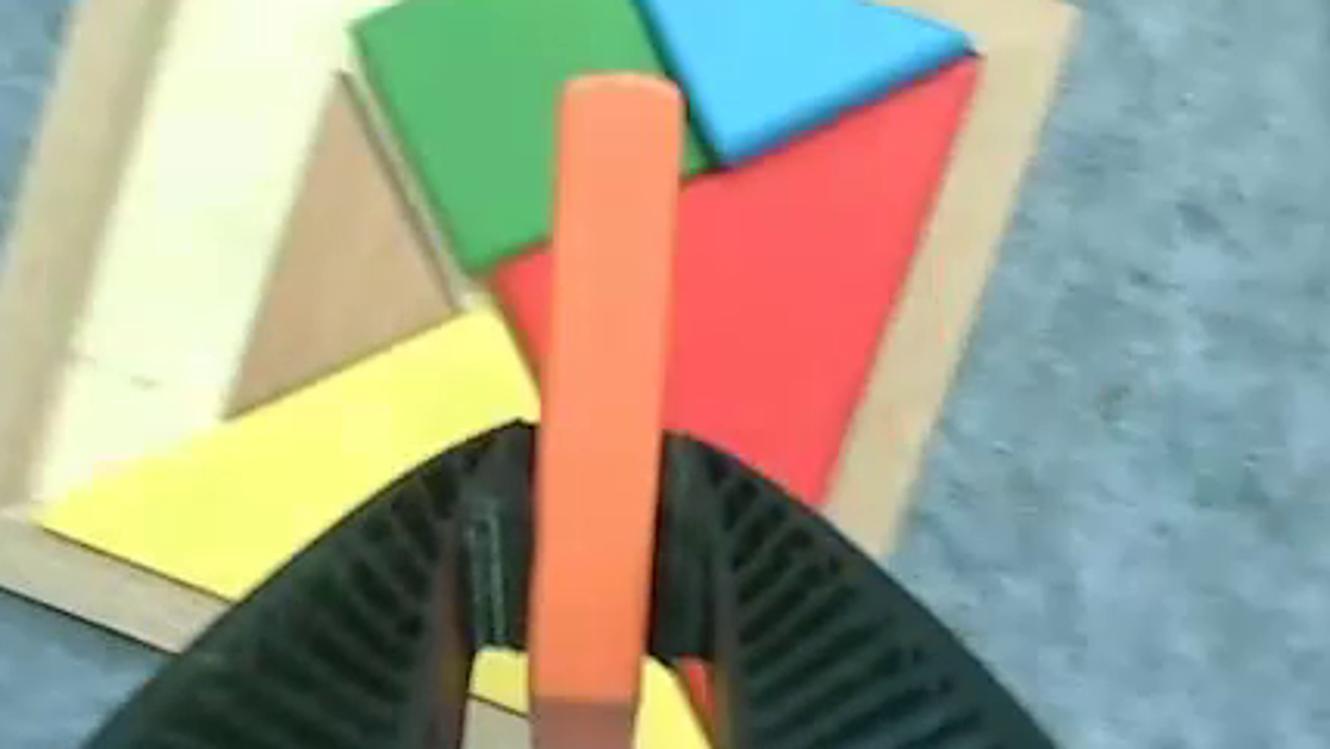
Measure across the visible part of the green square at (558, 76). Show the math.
Physical size ≈ 3.4 cm
Edge pixels: (406, 152), (649, 32)
Size in pixels = √((649 − 406)² + (152 − 32)²) = 271 px
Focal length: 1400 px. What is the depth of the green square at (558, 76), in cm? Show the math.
Depth = focal length × physical size / size in pixels = 1400 × 3.4 / 271 = 17.6 cm
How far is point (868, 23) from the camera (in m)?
0.175
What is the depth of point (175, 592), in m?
0.184
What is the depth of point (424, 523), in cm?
11.0
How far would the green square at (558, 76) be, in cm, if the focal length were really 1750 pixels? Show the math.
Depth = focal length × physical size / size in pixels = 1750 × 3.4 / 271 = 22.0 cm
